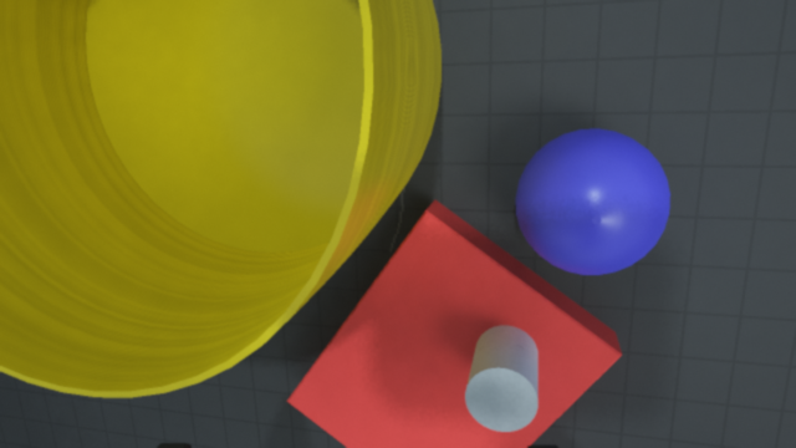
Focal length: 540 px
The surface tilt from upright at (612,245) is 66 degrees.
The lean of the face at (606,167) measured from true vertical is 53 degrees.
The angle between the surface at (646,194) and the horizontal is 40 degrees.
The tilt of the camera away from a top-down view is 21 degrees.
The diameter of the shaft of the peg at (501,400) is 0.016 m.
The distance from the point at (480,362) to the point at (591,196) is 0.045 m.
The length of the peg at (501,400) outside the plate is 0.022 m.
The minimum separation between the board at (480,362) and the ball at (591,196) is 0.010 m.
